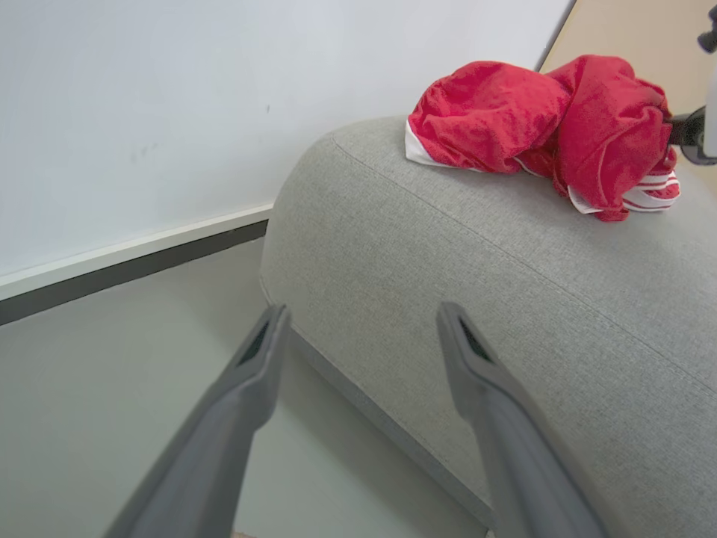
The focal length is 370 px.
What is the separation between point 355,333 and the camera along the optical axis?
1.244 ft

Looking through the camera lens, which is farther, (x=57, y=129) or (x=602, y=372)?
(x=57, y=129)

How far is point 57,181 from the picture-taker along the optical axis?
0.410 m

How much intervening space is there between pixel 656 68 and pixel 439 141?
1.203 meters

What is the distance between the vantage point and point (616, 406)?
10.21 inches

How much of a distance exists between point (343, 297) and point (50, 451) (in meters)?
0.348

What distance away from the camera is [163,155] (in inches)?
19.50

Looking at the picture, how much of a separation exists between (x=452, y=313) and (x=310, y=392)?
1.478ft

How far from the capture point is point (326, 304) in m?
0.393

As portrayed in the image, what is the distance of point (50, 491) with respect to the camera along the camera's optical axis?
33.0 centimetres

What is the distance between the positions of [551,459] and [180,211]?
24.05 inches

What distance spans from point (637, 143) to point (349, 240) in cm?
24.8

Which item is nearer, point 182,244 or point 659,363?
point 659,363

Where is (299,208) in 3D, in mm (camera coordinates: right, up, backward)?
(-62, 65, -391)

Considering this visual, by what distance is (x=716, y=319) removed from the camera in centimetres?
27.6

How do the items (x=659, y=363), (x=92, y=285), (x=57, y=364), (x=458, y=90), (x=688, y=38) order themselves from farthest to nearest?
1. (x=688, y=38)
2. (x=92, y=285)
3. (x=57, y=364)
4. (x=458, y=90)
5. (x=659, y=363)

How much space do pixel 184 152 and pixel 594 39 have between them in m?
1.297

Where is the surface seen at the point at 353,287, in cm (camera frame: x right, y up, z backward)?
(-0.5, -1.9, -36.4)

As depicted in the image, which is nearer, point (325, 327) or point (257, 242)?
point (325, 327)

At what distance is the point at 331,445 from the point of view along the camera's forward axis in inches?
18.11

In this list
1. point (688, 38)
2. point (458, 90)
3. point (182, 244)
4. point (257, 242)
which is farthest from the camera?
point (688, 38)

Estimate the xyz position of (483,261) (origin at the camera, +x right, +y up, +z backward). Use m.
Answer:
(0.105, 0.006, -0.305)

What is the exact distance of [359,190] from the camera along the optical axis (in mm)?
352
